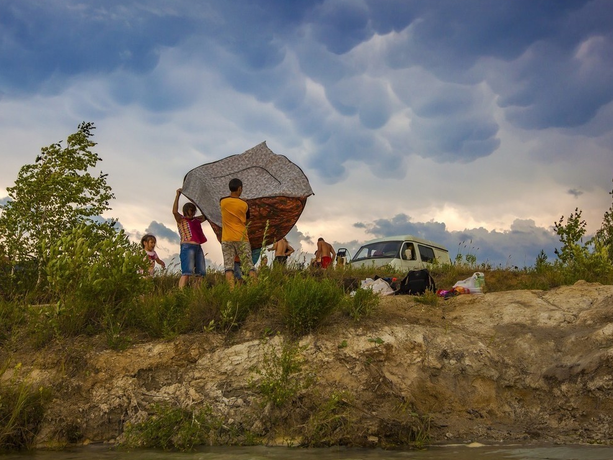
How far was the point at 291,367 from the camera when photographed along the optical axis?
18.8 feet

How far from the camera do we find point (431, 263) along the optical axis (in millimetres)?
17013

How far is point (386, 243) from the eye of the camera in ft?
61.3

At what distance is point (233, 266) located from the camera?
8.78 meters

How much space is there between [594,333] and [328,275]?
5798 mm

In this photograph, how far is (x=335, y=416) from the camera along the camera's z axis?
202 inches

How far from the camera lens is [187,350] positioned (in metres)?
6.47

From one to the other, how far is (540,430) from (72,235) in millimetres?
6535

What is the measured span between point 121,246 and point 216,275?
15.0 ft

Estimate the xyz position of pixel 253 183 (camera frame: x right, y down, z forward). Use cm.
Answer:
(-105, -93, 1005)

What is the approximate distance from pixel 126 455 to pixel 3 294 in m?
5.86

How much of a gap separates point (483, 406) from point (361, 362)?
148 cm

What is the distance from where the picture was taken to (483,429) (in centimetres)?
548

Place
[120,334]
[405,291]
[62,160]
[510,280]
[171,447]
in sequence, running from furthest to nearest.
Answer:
[510,280]
[62,160]
[405,291]
[120,334]
[171,447]

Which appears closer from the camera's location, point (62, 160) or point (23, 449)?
point (23, 449)

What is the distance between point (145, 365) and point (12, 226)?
5.40 metres

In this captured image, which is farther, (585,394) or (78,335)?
(78,335)

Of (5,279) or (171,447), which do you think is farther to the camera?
(5,279)

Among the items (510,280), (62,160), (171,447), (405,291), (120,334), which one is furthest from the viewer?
(510,280)

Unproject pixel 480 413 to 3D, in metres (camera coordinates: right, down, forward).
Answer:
(1.98, 2.08, 5.74)

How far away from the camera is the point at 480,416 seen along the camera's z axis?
5690mm

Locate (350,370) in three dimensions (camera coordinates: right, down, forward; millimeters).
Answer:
(525, 1670, 6012)

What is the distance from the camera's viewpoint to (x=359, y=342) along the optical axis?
6.35 meters
